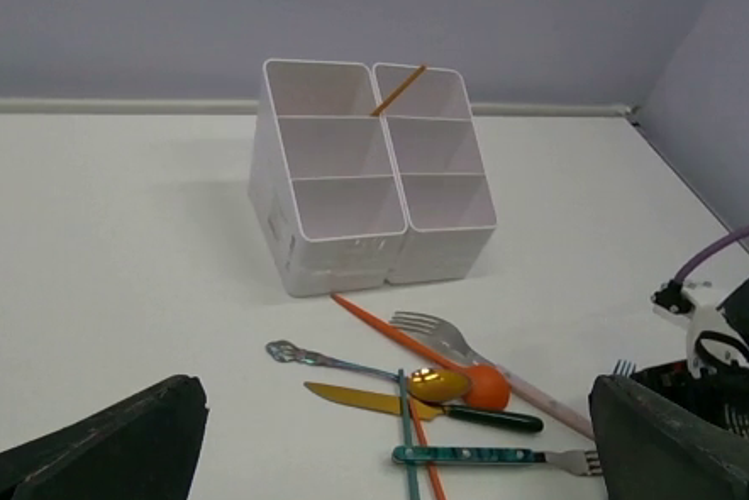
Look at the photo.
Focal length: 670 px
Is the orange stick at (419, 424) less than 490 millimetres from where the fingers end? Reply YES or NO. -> YES
